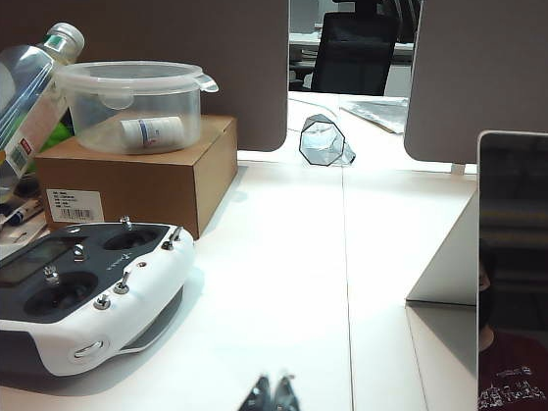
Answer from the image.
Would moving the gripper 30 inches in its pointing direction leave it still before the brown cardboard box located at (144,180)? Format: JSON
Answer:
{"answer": false}
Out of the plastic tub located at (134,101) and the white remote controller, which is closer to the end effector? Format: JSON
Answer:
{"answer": "white remote controller"}
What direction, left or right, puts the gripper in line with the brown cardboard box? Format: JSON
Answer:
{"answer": "left"}
